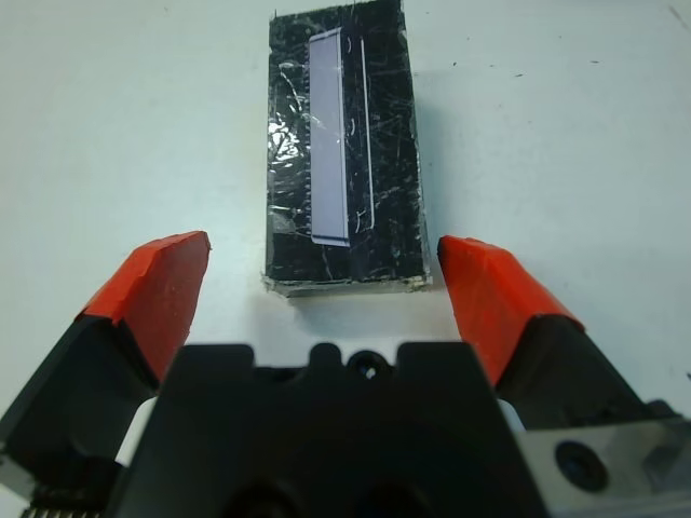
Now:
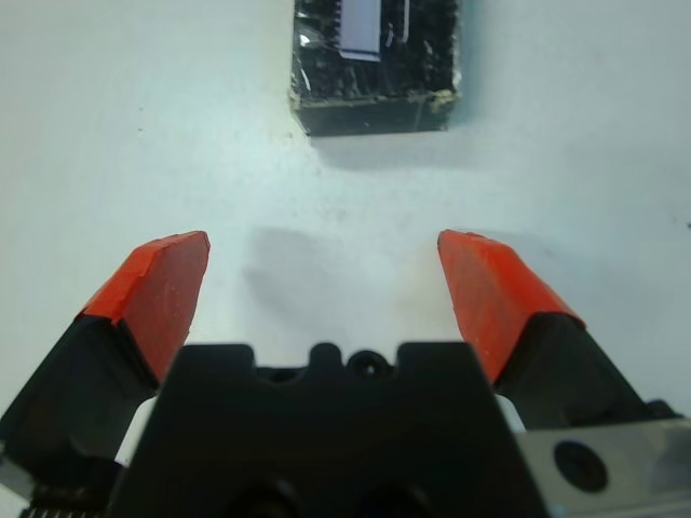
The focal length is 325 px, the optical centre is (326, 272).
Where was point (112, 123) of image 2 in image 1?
[99, 280]
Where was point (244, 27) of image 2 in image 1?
[232, 198]
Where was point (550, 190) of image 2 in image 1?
hidden
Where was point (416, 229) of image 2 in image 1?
hidden
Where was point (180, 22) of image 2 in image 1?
[176, 193]
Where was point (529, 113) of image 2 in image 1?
hidden
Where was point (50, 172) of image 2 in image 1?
[27, 327]
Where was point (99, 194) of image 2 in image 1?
hidden
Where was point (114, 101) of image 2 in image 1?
[105, 260]
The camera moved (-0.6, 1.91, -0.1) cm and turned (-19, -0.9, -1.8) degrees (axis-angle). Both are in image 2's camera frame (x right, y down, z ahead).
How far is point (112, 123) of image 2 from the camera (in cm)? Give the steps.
Match in image 1: (99, 280)
Lens distortion: small
With the camera's turn undone = (99, 280) rotated by (19, 0.9, 1.8) degrees = (97, 162)
Parallax in y = 162 - 123 = 39 px
Pixels from centre = 162 - 272 = -110 px
Depth = (focal length * move down - pixels from centre * move ahead) / parallax = (325 * 1.91 - (-110) * (-0.1)) / 39 = (620.75 - 11) / 39 = 609.75 / 39 = 15.6 cm
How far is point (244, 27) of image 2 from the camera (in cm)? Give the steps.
Match in image 1: (232, 198)
Lens distortion: small
With the camera's turn undone = (232, 198) rotated by (19, 0.9, 1.8) degrees = (229, 67)
Parallax in y = 67 - 27 = 40 px
Pixels from centre = 67 - 272 = -205 px
Depth = (focal length * move down - pixels from centre * move ahead) / parallax = (325 * 1.91 - (-205) * (-0.1)) / 40 = (620.75 - 20.5) / 40 = 600.25 / 40 = 15.0 cm
